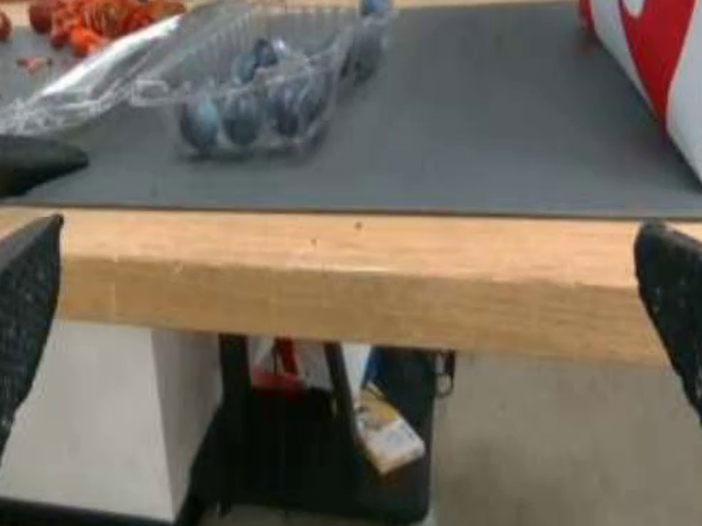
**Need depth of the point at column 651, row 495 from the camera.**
Its depth is about 132.8 cm.

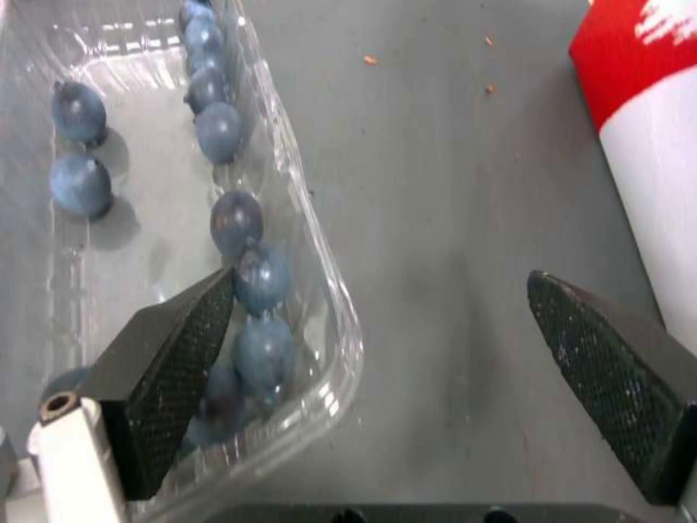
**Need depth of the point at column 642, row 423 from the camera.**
Its depth is about 7.3 cm.

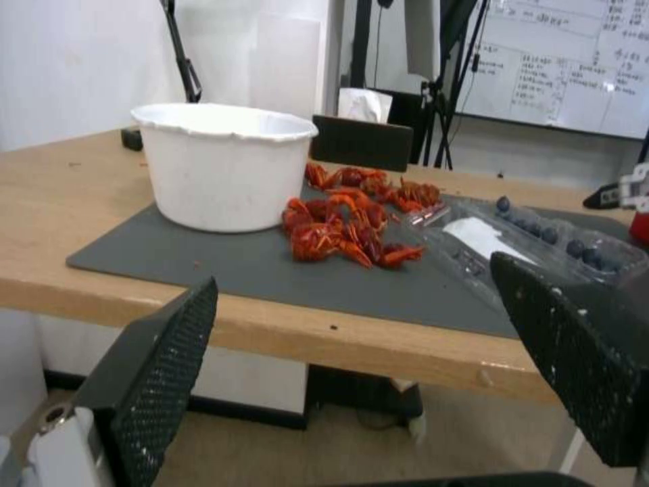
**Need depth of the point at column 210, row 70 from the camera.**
Its depth is about 84.5 cm.

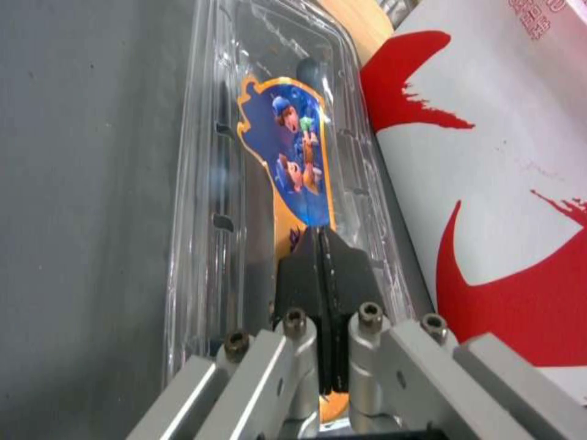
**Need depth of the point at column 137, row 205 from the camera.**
Its depth is about 11.1 cm.

